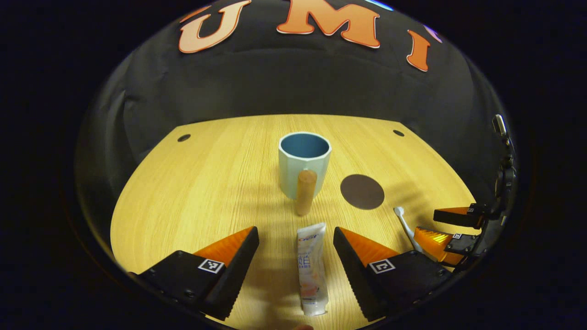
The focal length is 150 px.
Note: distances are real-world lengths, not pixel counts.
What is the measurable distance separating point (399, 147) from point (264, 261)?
1.547ft

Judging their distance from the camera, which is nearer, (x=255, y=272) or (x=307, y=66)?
(x=255, y=272)

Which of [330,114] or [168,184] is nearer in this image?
[168,184]

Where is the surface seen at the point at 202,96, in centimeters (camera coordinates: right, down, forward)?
(-33.3, -30.0, 40.4)

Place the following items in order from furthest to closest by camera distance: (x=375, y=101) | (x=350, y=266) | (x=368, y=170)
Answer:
(x=375, y=101)
(x=368, y=170)
(x=350, y=266)

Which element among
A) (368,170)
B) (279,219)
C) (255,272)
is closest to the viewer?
(255,272)

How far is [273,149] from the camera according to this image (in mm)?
334

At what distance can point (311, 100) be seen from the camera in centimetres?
46.9

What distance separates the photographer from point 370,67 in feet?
1.159

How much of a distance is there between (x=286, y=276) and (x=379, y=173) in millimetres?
276

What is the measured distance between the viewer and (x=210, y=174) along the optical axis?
0.265 m

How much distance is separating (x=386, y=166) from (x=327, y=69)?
1.295 ft

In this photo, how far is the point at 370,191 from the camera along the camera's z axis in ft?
0.782

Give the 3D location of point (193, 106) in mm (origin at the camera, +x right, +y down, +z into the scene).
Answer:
(-388, -273, 428)

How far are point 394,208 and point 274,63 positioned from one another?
1.781 ft

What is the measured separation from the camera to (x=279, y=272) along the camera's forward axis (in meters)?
0.136

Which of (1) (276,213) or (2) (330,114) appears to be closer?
(1) (276,213)

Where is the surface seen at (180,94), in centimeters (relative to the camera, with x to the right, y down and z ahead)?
(-44.2, -32.5, 37.5)

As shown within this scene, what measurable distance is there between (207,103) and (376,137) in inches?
23.94

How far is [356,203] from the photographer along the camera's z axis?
219 mm

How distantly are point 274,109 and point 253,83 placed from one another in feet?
0.441

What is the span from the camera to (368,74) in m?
0.377

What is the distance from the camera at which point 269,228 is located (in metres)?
0.186
